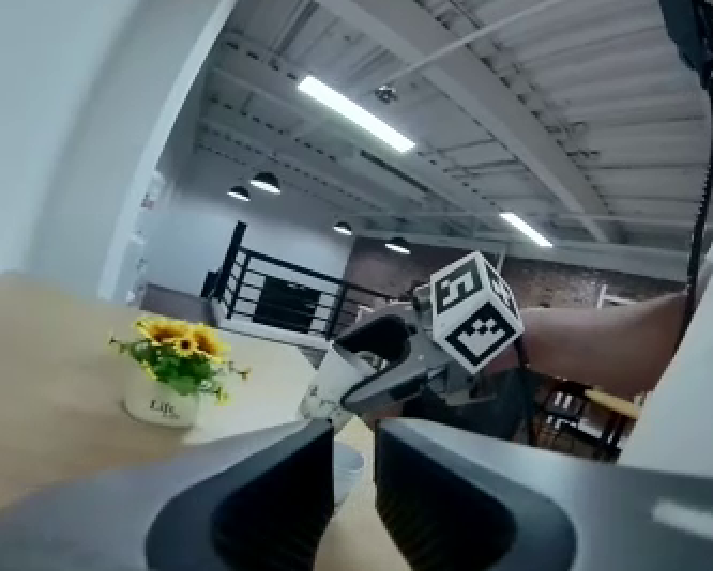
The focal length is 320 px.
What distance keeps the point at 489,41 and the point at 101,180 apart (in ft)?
8.231

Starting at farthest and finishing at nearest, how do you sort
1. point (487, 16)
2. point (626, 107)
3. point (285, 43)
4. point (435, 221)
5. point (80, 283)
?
point (435, 221)
point (285, 43)
point (626, 107)
point (487, 16)
point (80, 283)

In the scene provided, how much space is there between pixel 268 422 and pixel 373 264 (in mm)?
4392

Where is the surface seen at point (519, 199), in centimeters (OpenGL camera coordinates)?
(238.6, 121.1, -435.4)

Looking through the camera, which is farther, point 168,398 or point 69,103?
point 69,103

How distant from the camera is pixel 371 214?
5.020 metres

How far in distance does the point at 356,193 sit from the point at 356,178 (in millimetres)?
231

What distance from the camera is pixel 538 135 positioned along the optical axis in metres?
2.518

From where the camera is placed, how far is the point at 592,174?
9.791ft

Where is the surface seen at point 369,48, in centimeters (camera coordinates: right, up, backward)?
(13.0, 200.7, -231.5)

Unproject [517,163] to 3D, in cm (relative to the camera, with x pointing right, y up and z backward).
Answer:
(188.6, 138.6, -339.7)

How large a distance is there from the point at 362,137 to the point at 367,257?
179.5 cm

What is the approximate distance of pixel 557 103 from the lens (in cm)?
218.9

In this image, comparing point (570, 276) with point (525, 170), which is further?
point (570, 276)

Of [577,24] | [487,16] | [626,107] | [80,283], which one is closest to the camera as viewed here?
[80,283]

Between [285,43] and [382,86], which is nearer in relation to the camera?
[382,86]

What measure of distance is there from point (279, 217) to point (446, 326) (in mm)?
4499

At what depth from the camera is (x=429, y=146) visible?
379.0 cm

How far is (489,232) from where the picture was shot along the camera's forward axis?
5.228m

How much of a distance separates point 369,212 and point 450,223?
4.649ft

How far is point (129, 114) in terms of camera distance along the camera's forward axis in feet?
3.280

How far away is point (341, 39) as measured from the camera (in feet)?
7.492

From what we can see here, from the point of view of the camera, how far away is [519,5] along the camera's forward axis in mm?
1441
